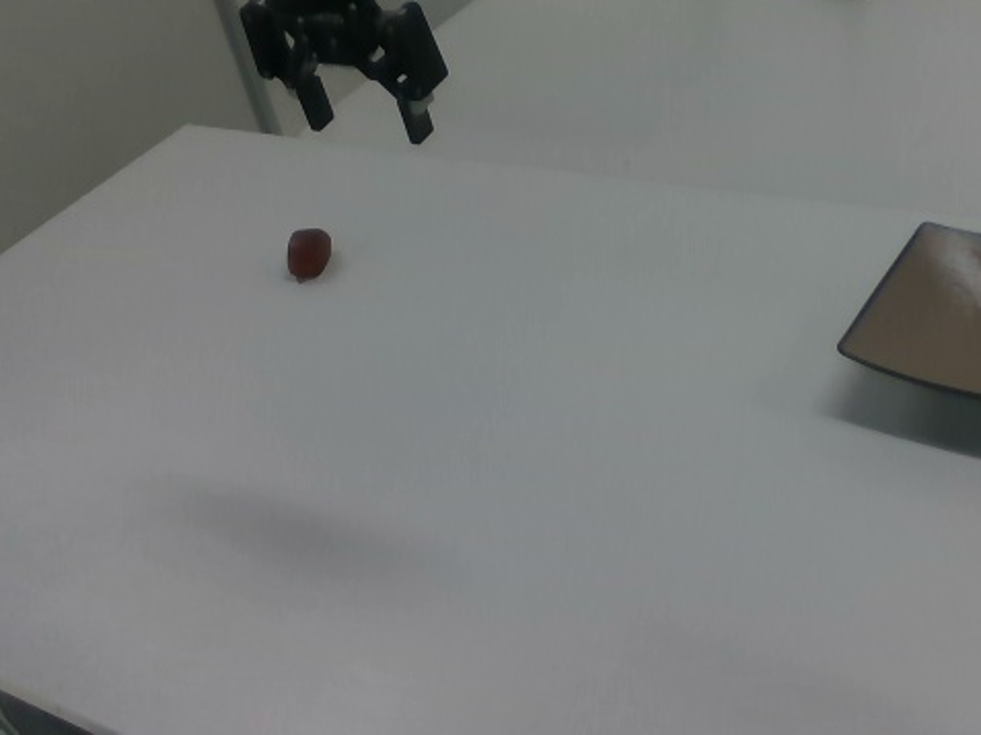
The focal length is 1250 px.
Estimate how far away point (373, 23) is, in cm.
84.1
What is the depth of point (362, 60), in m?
0.850
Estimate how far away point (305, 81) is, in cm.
91.4
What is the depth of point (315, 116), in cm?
92.8
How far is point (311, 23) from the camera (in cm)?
85.9
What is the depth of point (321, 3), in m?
0.816
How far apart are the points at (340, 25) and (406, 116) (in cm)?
7.7
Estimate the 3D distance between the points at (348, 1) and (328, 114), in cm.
13.6
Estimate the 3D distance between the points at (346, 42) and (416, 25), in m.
0.051
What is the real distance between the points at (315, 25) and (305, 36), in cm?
1.0
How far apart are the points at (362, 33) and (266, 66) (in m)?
0.107
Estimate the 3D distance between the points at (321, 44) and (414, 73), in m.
0.076
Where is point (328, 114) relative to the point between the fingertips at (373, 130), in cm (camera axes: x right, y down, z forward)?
-3.7, -1.4, 2.0
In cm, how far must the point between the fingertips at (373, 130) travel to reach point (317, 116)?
4.6
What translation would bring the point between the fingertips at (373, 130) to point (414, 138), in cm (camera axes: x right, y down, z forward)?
3.5, 0.9, -3.3
